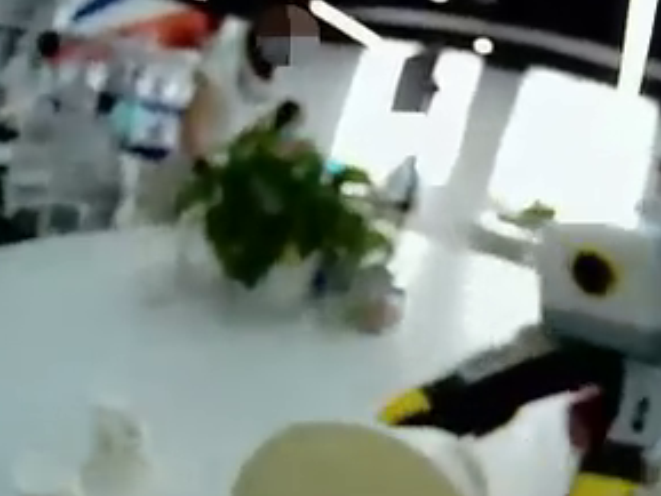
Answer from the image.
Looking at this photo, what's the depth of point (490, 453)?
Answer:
Around 530 millimeters.
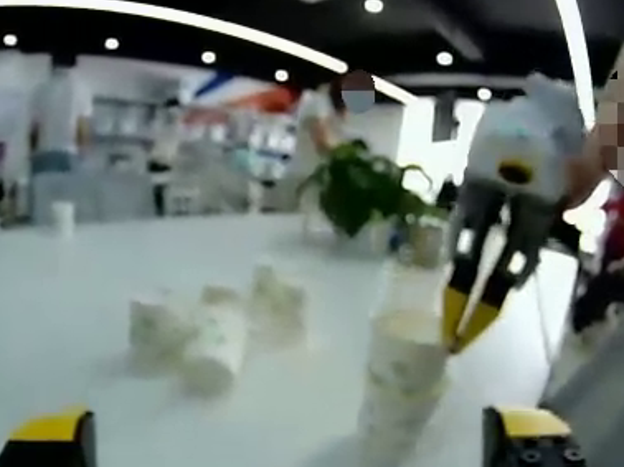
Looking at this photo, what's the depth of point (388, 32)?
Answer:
Around 3789 millimeters.
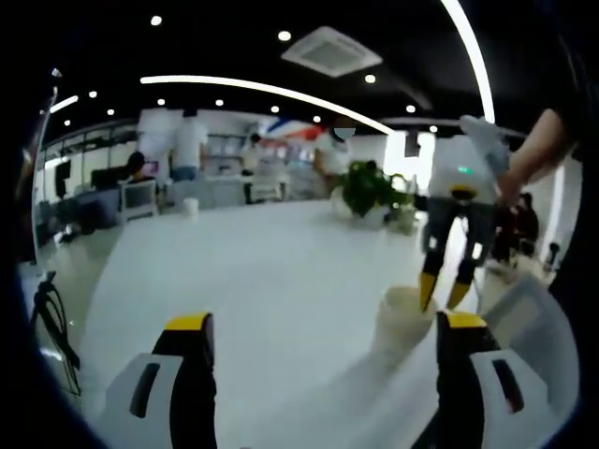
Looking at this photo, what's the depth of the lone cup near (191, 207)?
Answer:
Around 795 millimeters.
